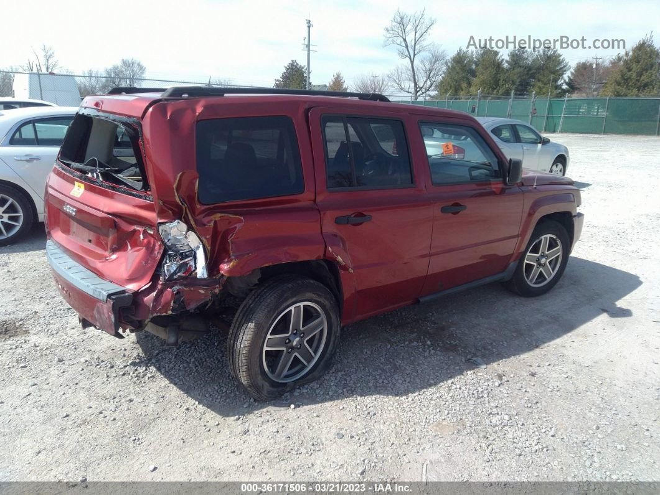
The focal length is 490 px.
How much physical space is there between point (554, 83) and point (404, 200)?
48.6 metres

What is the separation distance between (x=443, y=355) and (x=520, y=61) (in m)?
49.1

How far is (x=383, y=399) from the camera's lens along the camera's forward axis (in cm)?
327

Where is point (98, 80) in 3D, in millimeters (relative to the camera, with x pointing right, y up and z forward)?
(-7677, 5558, 16390)

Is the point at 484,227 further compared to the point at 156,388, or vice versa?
the point at 484,227

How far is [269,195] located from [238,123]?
0.46 meters

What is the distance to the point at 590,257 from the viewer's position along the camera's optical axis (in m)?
6.35

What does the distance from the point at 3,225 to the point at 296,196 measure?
4867mm

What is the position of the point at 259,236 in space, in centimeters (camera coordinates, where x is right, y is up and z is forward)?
(-41, 6, 287)

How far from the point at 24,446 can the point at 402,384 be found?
2312mm

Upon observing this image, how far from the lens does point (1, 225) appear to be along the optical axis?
19.8ft

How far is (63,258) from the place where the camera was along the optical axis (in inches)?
131

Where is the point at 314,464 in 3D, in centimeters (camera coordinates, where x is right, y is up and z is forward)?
(-8, -118, 269)

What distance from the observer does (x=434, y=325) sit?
4.34 m

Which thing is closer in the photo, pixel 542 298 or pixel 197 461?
pixel 197 461

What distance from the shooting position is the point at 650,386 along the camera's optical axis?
355 cm

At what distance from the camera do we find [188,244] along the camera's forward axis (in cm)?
272

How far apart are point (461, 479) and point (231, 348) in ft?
4.88

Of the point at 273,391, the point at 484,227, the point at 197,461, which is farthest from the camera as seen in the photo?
the point at 484,227

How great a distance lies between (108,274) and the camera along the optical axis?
9.63 ft

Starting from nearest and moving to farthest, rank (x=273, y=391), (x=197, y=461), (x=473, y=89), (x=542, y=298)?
1. (x=197, y=461)
2. (x=273, y=391)
3. (x=542, y=298)
4. (x=473, y=89)

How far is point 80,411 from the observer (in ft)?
9.97

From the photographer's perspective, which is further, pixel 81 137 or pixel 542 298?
pixel 542 298
